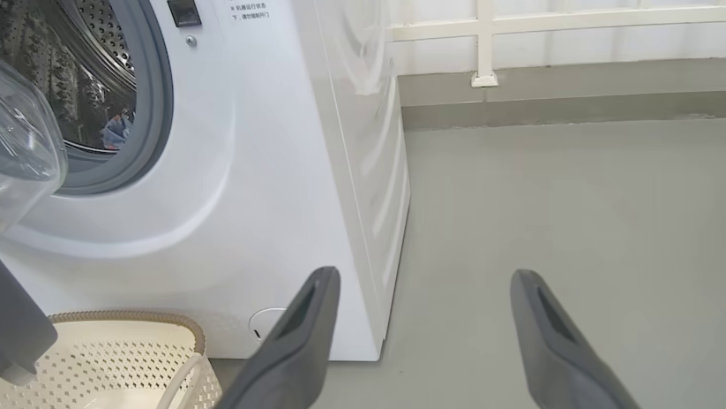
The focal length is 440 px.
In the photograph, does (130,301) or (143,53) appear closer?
(143,53)

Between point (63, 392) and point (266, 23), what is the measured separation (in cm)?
55.9

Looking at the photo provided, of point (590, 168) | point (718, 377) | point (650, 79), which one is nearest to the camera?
point (718, 377)

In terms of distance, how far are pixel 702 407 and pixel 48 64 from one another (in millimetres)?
919

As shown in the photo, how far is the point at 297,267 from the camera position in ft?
1.519

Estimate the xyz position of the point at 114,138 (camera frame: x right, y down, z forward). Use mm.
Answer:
(-289, -77, 534)

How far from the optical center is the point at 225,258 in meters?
0.475

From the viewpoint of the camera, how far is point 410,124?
1066 millimetres

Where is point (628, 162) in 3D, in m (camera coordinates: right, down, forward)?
(0.543, -0.085, 0.825)

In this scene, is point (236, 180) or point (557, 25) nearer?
point (236, 180)

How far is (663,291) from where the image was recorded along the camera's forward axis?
0.556 m

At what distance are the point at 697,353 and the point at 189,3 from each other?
64.4 centimetres

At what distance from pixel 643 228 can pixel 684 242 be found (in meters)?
0.063

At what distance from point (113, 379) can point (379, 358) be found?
0.355m

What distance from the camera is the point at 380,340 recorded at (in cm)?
55.1

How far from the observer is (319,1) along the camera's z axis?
1.196 feet

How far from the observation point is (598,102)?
3.101 feet

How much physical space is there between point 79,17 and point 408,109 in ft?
2.127

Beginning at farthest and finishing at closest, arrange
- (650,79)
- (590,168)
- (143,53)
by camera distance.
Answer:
(650,79)
(590,168)
(143,53)

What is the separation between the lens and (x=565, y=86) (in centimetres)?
100.8

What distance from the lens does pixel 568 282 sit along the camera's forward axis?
605 millimetres

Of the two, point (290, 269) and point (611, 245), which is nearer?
point (290, 269)

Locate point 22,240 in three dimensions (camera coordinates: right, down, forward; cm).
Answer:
(-38.4, 4.1, 51.9)
